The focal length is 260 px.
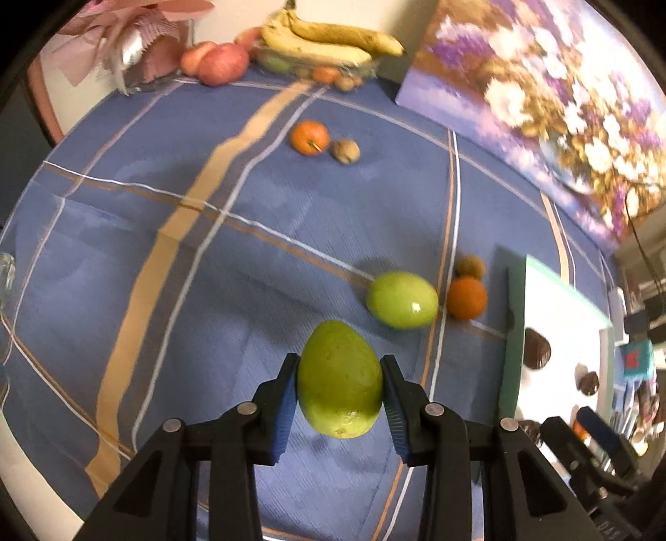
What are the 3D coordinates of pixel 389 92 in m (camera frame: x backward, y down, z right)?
(-0.309, -0.319, 0.084)

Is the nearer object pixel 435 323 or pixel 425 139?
pixel 435 323

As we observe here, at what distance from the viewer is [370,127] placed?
256mm

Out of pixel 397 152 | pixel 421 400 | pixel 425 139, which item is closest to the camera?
pixel 421 400

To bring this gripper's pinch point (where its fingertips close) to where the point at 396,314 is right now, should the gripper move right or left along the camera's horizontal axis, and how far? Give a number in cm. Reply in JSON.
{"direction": "right", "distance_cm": 3.9}

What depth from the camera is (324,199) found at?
0.686ft

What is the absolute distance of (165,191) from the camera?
0.598 ft

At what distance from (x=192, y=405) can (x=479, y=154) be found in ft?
1.463

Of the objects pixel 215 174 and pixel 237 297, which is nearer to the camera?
pixel 237 297

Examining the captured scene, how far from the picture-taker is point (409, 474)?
0.499ft

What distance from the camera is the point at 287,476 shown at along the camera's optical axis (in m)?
0.138

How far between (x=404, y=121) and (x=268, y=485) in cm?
41.3

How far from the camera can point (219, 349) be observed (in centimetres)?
15.6

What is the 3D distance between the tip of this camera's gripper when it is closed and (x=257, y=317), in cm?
6.9

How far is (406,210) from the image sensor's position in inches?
8.80

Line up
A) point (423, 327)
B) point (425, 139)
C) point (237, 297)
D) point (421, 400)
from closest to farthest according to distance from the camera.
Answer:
point (421, 400) < point (237, 297) < point (423, 327) < point (425, 139)

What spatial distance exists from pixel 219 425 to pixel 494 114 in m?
0.449

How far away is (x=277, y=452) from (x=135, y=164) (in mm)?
299

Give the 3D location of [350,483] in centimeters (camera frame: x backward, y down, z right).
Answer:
(-14.4, 13.4, 1.0)

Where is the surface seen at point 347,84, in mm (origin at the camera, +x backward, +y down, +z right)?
(-270, -292, 15)

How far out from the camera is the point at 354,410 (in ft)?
0.287

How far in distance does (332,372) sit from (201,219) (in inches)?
6.57

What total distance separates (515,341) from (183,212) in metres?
0.311

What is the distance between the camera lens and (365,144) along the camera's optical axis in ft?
0.797

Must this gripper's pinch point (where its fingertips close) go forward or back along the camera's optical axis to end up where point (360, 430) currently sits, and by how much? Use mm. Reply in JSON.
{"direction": "back", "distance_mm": 39}

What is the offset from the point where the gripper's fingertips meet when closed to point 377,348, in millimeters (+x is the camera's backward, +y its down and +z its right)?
(-49, 5, 30)

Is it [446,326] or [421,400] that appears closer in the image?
[421,400]
